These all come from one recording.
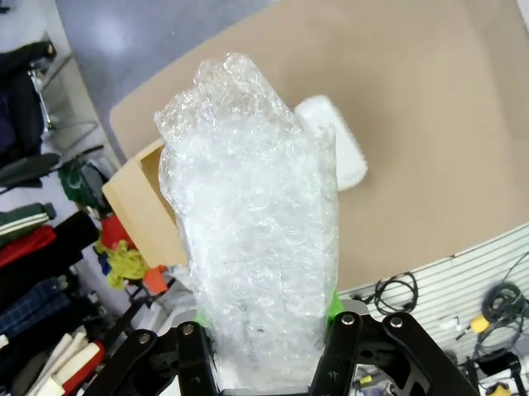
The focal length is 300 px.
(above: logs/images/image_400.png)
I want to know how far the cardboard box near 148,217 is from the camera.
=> The camera sees the cardboard box near 148,217 at a depth of 23.3 inches.
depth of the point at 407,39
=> The point at 407,39 has a depth from the camera of 17.0 inches.
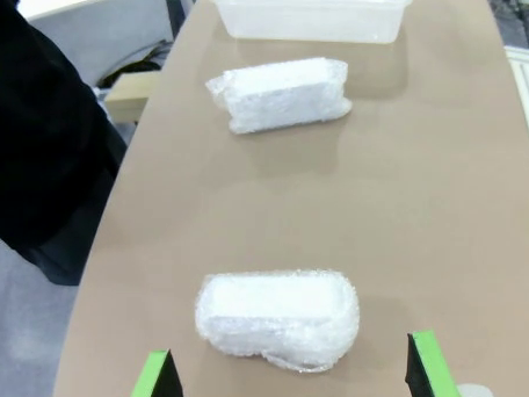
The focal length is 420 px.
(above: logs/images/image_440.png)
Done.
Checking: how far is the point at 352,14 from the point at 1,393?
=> Measured in 3D, the distance from the point at 352,14 to the point at 1,393 is 70.5 inches.
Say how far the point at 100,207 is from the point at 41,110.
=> The distance separating the point at 100,207 and the point at 41,110 is roughly 9.5 inches.
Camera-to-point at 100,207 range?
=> The depth of the point at 100,207 is 30.3 inches.
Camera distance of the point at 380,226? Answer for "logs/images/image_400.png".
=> The z-distance from the camera to the point at 380,226 is 22.5 inches.
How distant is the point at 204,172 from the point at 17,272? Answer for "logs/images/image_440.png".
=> In the real scene, the point at 17,272 and the point at 204,172 are separated by 59.8 inches, point to point.
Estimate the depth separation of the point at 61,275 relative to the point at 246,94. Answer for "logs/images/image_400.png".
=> From the viewpoint, the point at 61,275 is farther than the point at 246,94 by approximately 43.9 inches.
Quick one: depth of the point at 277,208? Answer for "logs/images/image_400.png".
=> From the lens, the point at 277,208 is about 4.0 inches away.
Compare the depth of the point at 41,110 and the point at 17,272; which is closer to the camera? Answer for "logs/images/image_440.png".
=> Between the point at 41,110 and the point at 17,272, the one closer to the camera is the point at 41,110.
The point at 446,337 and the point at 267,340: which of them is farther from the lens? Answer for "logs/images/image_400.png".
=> Comparing the point at 446,337 with the point at 267,340, the object at greater depth is the point at 446,337.
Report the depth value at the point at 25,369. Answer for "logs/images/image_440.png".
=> The camera is separated from the point at 25,369 by 55.4 inches.
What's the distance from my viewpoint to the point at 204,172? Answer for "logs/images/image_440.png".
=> In camera coordinates, the point at 204,172 has a depth of 22.6 inches.
